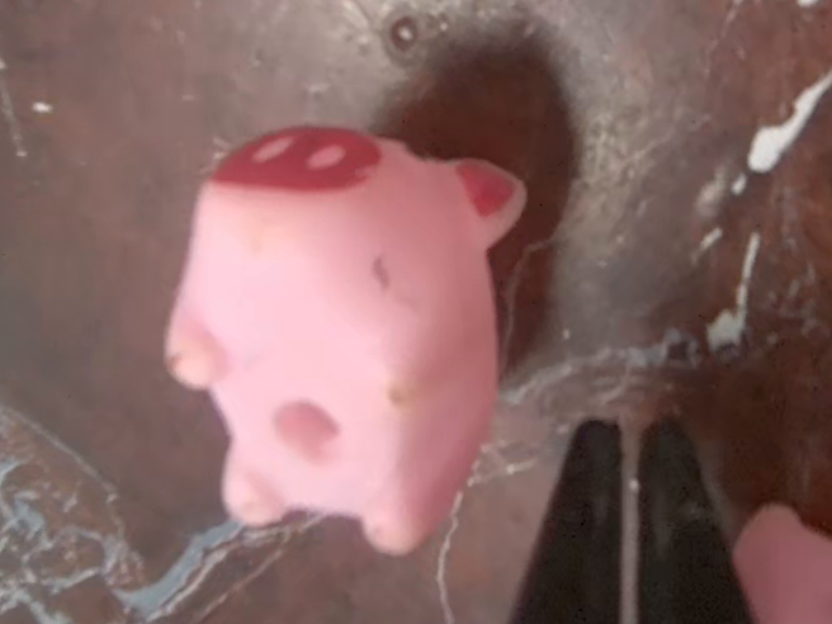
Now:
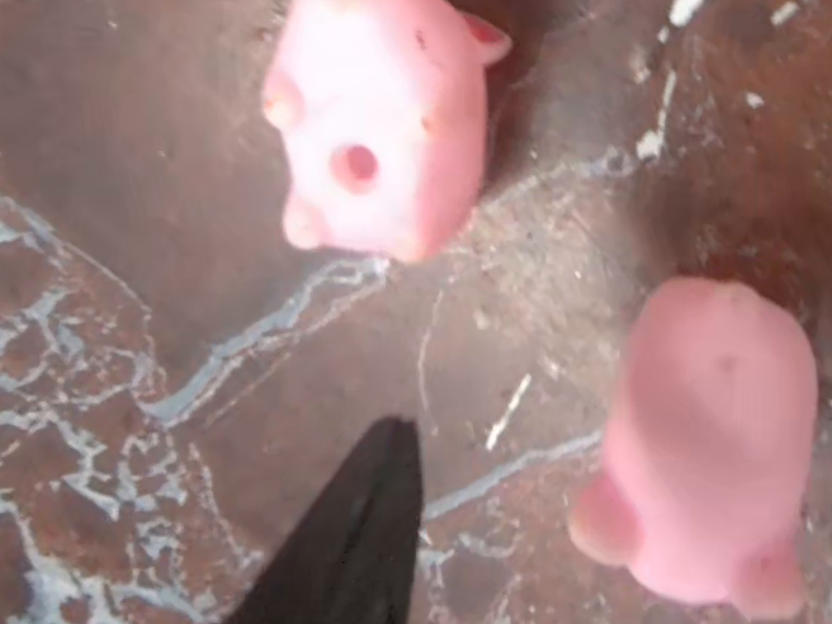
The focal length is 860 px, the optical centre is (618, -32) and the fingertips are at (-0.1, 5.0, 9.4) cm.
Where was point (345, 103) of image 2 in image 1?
[283, 358]
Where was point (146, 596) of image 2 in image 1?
out of view
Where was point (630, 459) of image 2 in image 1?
out of view
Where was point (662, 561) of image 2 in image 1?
out of view
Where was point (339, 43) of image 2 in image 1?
[264, 286]
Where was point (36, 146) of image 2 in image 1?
out of view
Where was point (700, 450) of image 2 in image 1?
out of view
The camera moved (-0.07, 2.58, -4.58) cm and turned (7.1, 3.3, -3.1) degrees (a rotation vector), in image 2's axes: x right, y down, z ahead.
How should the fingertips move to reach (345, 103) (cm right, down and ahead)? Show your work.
Match in image 1: (283, 358)
Lens distortion: small
Corrected for the turn = (283, 358) rotated by (-7.1, -3.3, 3.1) degrees = (173, 485)
Parallax in y = 485 - 103 = 382 px
Pixels from centre = 485 - (-32) = 517 px
Depth = (focal length × move down - pixels from centre × move ahead) / parallax = (860 × 2.58 - 517 × (-4.58)) / 382 = (2218.8 - (-2367.86)) / 382 = 4586.66 / 382 = 12.0 cm
Right of the camera = (x - centre x) × depth / focal length = (345 - 618) × 12.0 / 860 = -3.8 cm
Down from the camera = (y - centre y) × depth / focal length = (103 - (-32)) × 12.0 / 860 = 1.9 cm
From the fingertips = (right, down, depth) - fingertips = (-3.8, 1.9, 12.0) - (-0.1, 5.0, 9.4) = (-3.7, -3.1, 2.6) cm
Between the fingers? no
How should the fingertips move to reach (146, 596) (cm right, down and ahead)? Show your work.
Match in image 1: out of view, so can't triangulate
Depth ≈ 16.6 cm
Right of the camera ≈ -9.1 cm
Down from the camera ≈ 11.4 cm
From the fingertips = (right, down, depth) - fingertips = (-9.1, 11.4, 16.6) - (-0.1, 5.0, 9.4) = (-9.0, 6.4, 7.2) cm
Between the fingers? no
